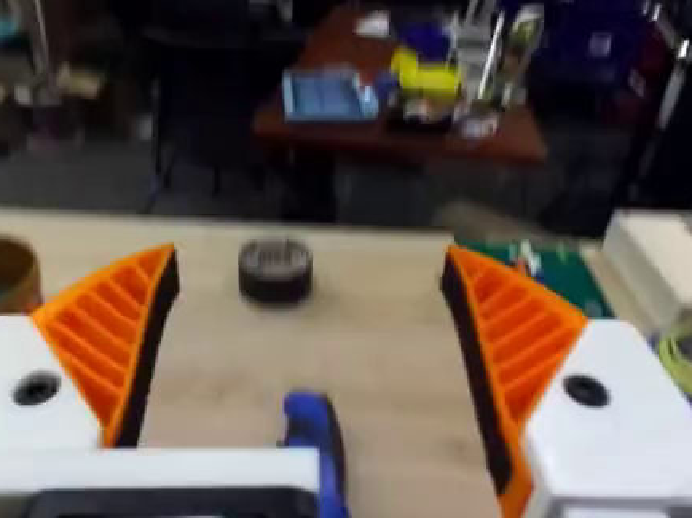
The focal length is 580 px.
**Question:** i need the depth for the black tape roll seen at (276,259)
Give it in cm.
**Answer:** approximately 66.6 centimetres

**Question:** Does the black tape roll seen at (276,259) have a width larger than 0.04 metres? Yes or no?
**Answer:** yes

